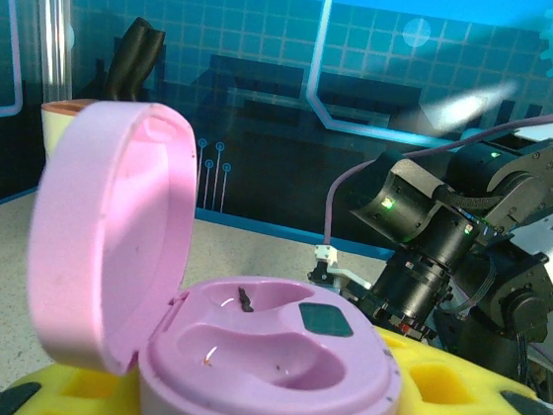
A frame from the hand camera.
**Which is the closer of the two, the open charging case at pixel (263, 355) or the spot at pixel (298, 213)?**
The open charging case at pixel (263, 355) is nearer the lens.

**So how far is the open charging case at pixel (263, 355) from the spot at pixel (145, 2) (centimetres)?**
That's roughly 77.6cm.

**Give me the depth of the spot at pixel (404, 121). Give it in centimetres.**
68.1cm or so.

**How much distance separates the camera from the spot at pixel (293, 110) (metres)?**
About 0.706m from the camera.

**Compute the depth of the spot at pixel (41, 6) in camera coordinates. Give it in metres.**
It's roughly 0.680m from the lens.

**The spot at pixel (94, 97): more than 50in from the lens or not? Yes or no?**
No

